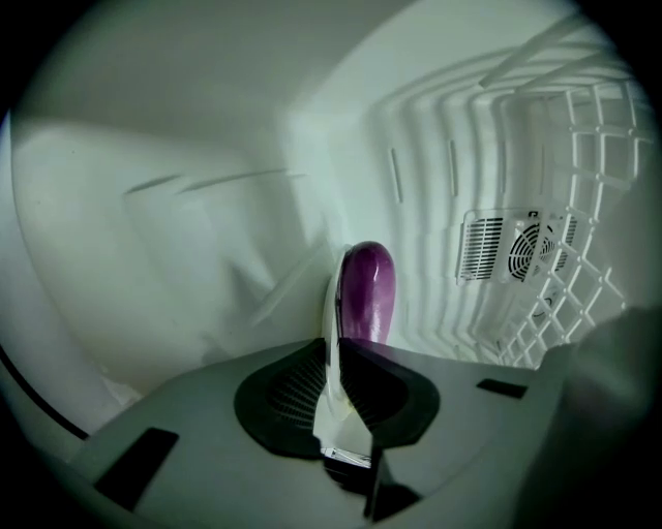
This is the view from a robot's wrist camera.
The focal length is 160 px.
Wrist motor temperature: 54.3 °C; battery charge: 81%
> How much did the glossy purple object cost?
I can't tell its price from the photo.
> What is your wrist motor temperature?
54.3 °C
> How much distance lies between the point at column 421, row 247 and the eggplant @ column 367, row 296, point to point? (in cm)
11.0 centimetres
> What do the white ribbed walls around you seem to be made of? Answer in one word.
Plastic
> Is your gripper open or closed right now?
Your gripper looks mostly closed, with its two black fingers close together.
